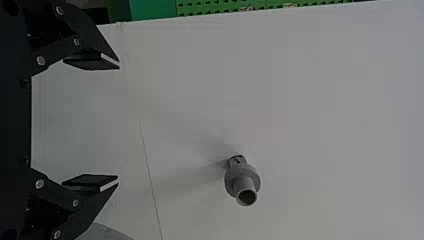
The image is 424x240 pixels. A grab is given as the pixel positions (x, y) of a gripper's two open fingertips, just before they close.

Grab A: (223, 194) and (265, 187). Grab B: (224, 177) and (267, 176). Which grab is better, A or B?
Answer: A

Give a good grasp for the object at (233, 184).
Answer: [[222, 186], [268, 187]]

